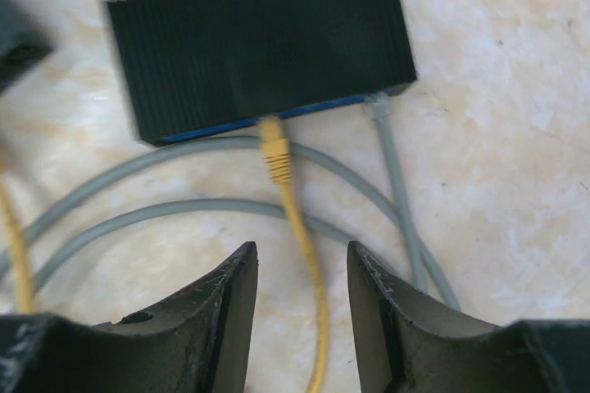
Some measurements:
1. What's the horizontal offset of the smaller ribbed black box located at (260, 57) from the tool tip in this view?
left: 2.0cm
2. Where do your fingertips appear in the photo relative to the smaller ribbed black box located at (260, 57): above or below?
below
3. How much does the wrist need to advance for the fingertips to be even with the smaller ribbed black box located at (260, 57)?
about 7.9cm
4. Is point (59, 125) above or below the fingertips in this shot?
above
